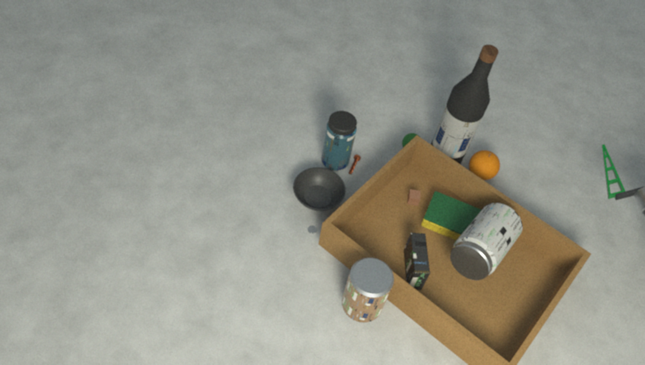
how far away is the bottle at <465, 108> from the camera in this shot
The depth is 115.2 cm.
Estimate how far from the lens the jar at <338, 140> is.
Close to 118.1 cm.
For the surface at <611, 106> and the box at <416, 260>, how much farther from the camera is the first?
The surface at <611, 106> is farther by 39.8 cm.
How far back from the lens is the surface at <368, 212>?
120.8 cm, roughly.
